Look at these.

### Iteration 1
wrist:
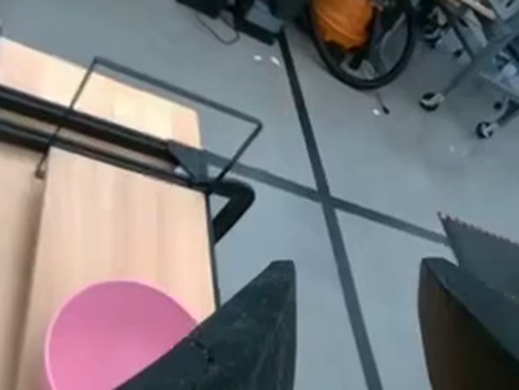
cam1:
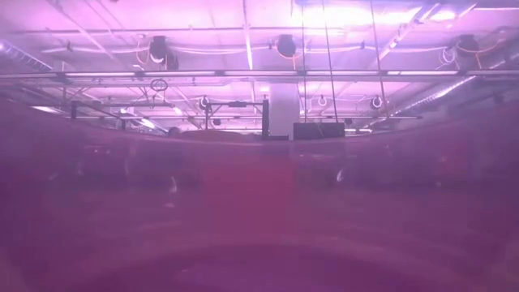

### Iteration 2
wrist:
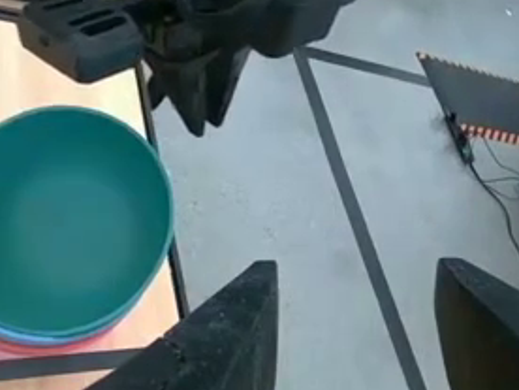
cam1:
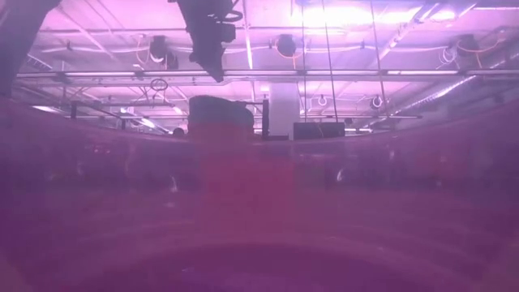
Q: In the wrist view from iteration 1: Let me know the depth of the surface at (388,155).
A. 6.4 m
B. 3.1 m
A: B

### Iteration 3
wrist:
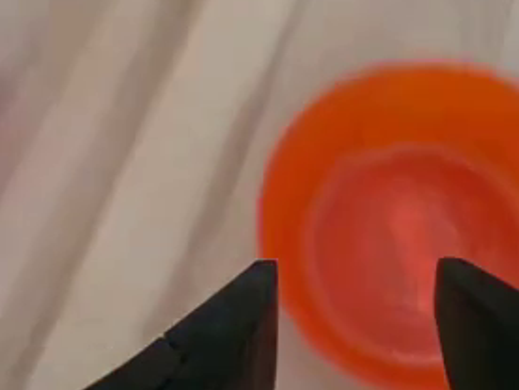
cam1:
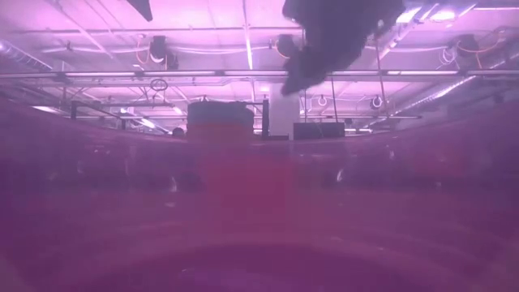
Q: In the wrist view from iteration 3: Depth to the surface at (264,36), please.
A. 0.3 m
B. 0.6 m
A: A
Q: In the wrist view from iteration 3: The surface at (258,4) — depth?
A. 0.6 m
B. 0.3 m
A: B
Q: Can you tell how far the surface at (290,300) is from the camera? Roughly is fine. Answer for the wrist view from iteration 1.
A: 0.1 m
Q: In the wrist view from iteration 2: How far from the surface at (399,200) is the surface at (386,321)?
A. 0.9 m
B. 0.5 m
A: B
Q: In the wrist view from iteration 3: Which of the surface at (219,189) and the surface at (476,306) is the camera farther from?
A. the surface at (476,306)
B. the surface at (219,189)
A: B
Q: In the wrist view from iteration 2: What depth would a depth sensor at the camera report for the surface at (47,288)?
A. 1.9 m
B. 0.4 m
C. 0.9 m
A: B
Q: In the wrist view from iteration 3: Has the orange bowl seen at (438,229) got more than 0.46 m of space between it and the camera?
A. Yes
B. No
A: B
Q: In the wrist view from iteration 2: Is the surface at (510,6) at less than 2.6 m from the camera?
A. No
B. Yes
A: A
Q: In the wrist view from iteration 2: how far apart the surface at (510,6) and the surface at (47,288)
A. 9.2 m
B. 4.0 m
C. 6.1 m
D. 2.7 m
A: B
